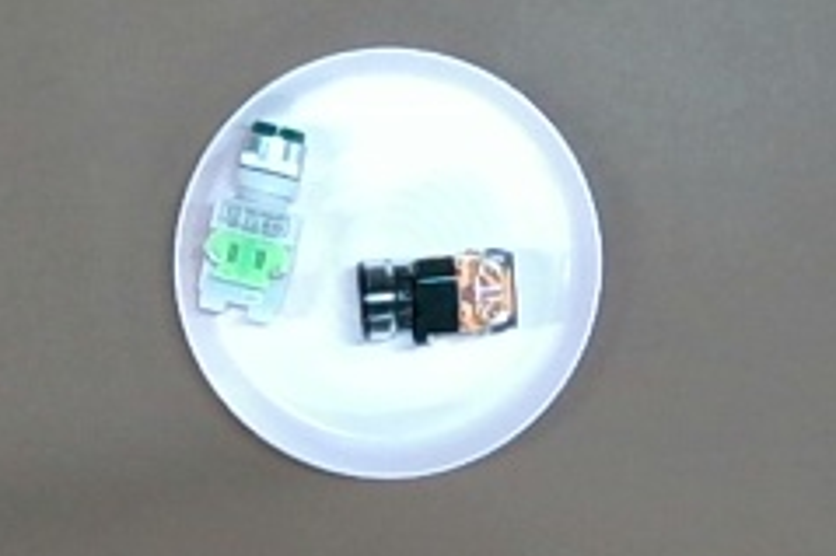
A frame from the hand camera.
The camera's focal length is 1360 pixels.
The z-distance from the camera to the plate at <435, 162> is 59 centimetres.
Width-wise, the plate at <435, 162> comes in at 18 centimetres.
